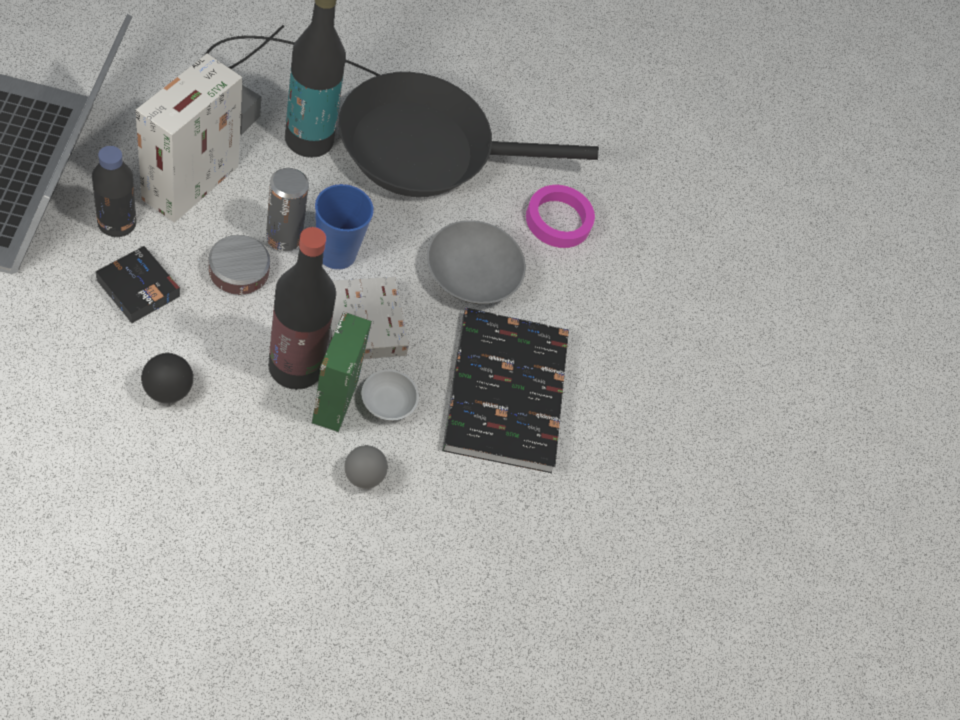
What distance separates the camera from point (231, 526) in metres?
1.52

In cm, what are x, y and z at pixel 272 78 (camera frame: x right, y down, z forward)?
(-33.0, -44.7, 191.2)

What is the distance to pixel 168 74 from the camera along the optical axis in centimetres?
187.5

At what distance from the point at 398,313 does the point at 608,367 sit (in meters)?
0.32

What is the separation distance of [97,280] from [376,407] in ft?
1.39

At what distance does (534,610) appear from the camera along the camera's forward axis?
60.95 inches

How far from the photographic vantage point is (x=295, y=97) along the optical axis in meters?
1.75

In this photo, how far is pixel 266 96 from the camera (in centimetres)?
189.1

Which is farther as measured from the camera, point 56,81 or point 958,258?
point 958,258

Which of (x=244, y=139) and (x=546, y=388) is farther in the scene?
(x=244, y=139)

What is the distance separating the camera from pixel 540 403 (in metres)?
1.68

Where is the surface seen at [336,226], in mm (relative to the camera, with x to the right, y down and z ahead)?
(-209, -195, 1756)

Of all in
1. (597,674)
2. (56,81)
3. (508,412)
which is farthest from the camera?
(56,81)

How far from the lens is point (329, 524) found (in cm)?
155.2

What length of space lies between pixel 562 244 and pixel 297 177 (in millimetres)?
430

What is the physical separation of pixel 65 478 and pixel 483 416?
54.9 centimetres

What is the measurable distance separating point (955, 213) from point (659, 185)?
533 millimetres

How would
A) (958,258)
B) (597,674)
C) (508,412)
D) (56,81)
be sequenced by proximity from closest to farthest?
1. (597,674)
2. (508,412)
3. (56,81)
4. (958,258)

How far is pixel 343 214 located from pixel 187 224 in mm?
227

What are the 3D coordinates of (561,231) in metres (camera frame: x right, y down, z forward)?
(0.125, -0.196, 1.840)

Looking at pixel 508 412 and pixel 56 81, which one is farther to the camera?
pixel 56 81

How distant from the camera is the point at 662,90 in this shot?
2071 mm

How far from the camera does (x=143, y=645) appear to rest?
1429 mm
